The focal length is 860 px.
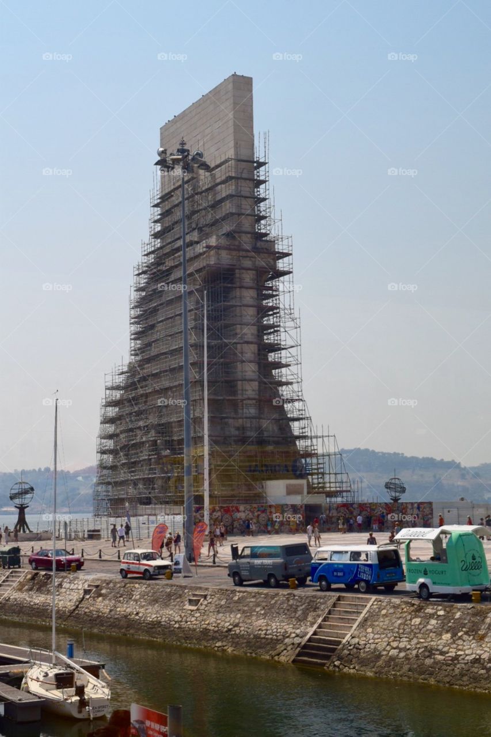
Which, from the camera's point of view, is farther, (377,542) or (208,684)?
(377,542)

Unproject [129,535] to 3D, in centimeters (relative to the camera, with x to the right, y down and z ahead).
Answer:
(-943, 1356, 6962)

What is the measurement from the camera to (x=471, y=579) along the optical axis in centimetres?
2870

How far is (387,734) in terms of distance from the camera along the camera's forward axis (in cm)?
2148

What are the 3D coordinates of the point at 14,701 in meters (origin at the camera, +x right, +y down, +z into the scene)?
(-6.46, 9.29, 23.95)

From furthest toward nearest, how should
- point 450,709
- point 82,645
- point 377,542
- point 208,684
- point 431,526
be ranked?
point 431,526, point 377,542, point 82,645, point 208,684, point 450,709

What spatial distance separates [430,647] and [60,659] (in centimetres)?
1171

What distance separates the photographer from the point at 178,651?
110 ft

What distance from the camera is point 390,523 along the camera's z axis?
6750 centimetres

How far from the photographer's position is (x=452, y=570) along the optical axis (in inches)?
1121

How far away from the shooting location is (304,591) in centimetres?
3334

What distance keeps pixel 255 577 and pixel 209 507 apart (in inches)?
1349

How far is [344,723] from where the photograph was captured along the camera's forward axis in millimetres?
22484

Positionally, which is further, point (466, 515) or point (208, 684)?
point (466, 515)

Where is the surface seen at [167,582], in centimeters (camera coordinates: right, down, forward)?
(-364, 995, 3994)

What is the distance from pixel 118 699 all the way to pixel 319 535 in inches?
1226

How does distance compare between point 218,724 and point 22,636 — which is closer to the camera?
point 218,724

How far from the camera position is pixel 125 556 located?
4422 centimetres

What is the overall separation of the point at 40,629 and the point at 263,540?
824 inches

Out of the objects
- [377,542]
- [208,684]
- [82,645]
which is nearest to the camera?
[208,684]

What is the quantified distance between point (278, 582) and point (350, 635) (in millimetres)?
7340

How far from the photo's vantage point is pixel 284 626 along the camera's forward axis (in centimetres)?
3142

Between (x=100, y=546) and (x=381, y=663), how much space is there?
142 feet
